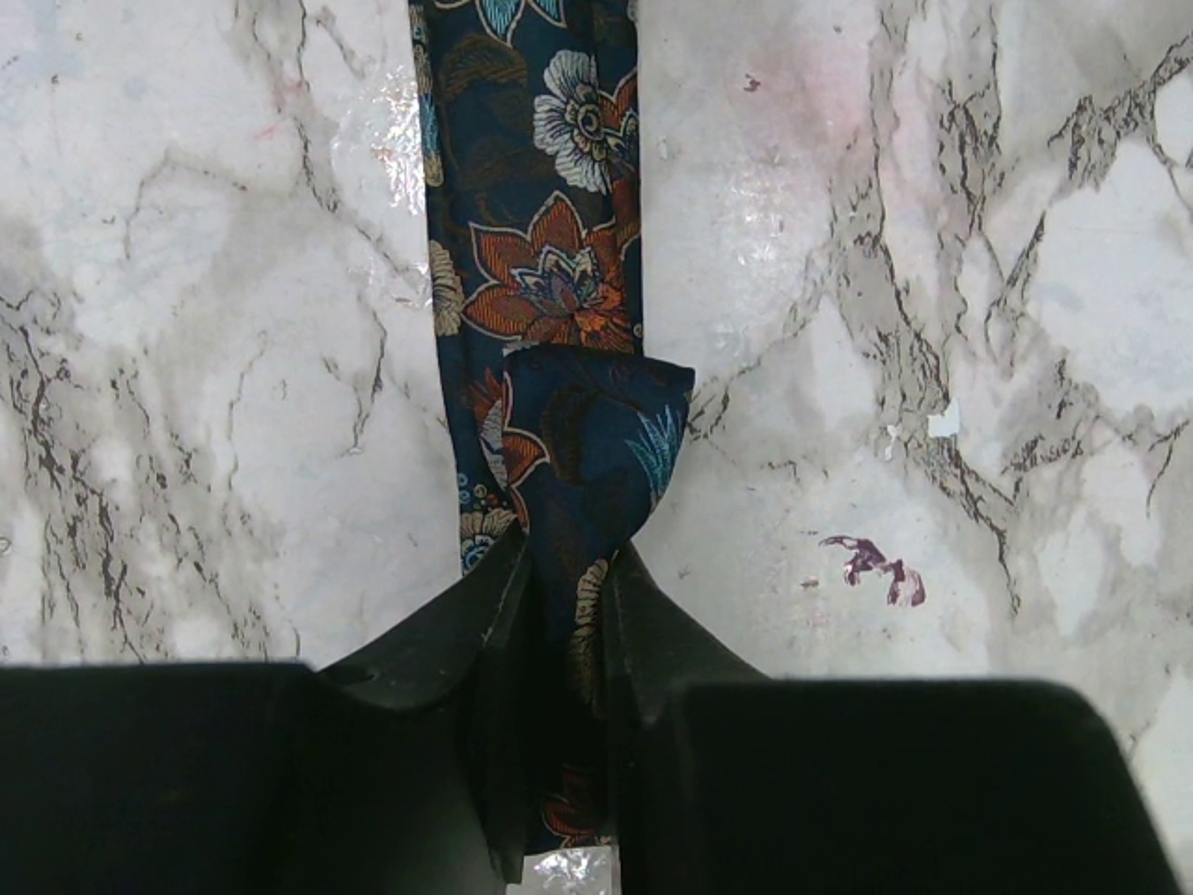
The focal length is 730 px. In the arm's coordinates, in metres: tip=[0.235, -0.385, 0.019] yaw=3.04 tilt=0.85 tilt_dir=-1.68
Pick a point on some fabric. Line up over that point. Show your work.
Fabric: pixel (565, 424)
Where the gripper would land: (570, 548)
Offset right in the picture ~ 0.000 m
Offset up in the picture ~ 0.025 m
Picture right, in the arm's axes = (cos(yaw), sin(yaw)) = (cos(3.04), sin(3.04)) = (-0.995, 0.101)
Picture up, in the arm's axes = (-sin(yaw), cos(yaw)) = (-0.101, -0.995)
Move = offset right * picture right + offset up * picture up = 0.000 * (-0.995, 0.101) + 0.025 * (-0.101, -0.995) = (-0.003, -0.025) m
Target = tip + move = (0.235, -0.385) + (-0.003, -0.025) = (0.232, -0.410) m
Length of the move = sqrt((-0.003)**2 + (-0.025)**2) = 0.025 m
Lined up to begin with (within 0.02 m)? 0.025 >= 0.02, so no
